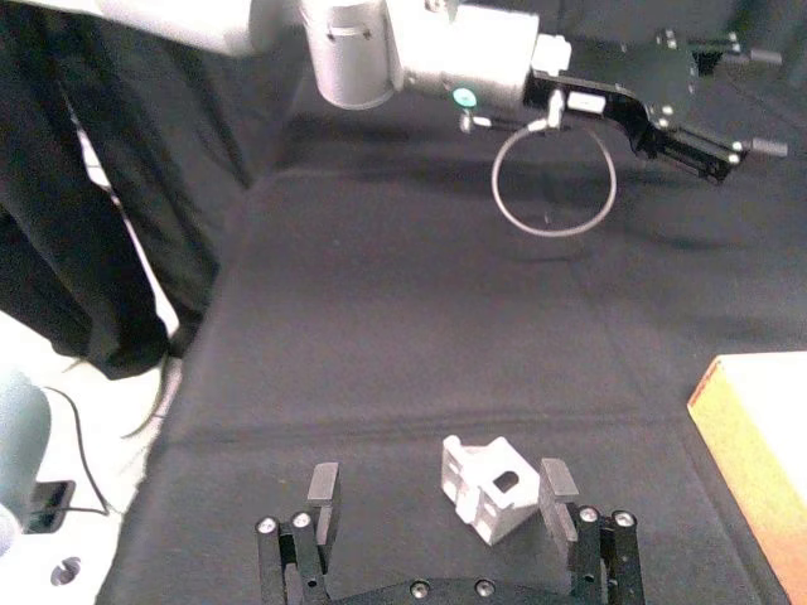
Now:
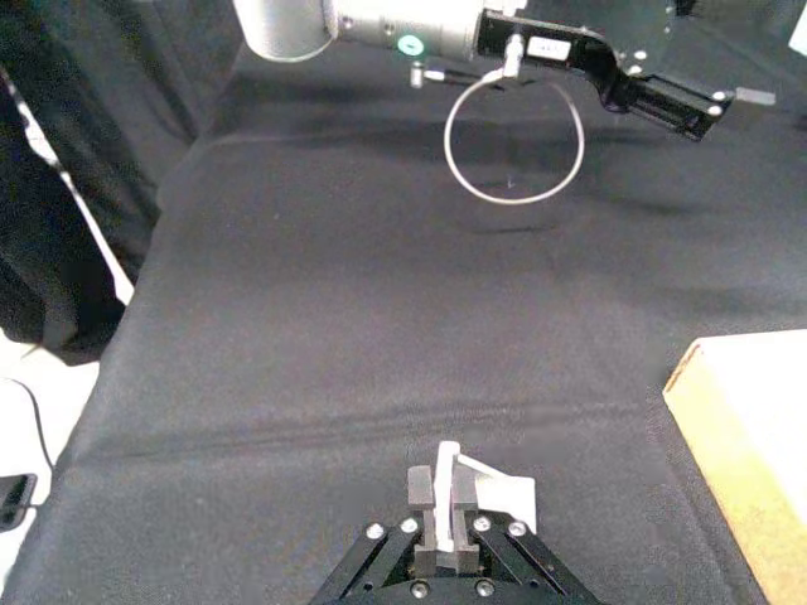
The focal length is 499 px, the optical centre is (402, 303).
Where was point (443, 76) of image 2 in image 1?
[489, 122]
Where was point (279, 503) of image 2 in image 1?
[349, 486]
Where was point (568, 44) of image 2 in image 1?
[603, 99]
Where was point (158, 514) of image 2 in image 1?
[246, 492]
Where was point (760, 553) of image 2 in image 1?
[776, 544]
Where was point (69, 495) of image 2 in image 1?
[172, 471]
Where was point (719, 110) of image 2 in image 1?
[737, 158]
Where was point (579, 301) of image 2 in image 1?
[610, 324]
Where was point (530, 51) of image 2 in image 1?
[570, 104]
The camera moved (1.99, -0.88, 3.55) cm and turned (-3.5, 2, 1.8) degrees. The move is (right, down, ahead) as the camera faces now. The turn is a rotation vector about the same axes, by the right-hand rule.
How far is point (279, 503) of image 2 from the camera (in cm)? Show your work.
In image 1: (349, 486)
Lens distortion: small
Corrected for the turn = (349, 486) rotated by (3.5, -2, -1.8) degrees = (338, 455)
Shift in x = 338 - 279 = 59 px
Pixels from centre = 338 - 402 = -64 px
Depth = (focal length × move right - pixels from centre × move ahead) / shift = (499 × 1.99 - (-64) × 3.55) / 59 = (993.01 - (-227.2)) / 59 = 1220.21 / 59 = 20.7 cm
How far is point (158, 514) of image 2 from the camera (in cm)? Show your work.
In image 1: (246, 492)
Lens distortion: small
Corrected for the turn = (246, 492) rotated by (3.5, -2, -1.8) degrees = (236, 465)
Shift in x = 236 - 158 = 78 px
Pixels from centre = 236 - 402 = -166 px
Depth = (focal length × move right - pixels from centre × move ahead) / shift = (499 × 1.99 - (-166) × 3.55) / 78 = (993.01 - (-589.3)) / 78 = 1582.31 / 78 = 20.3 cm
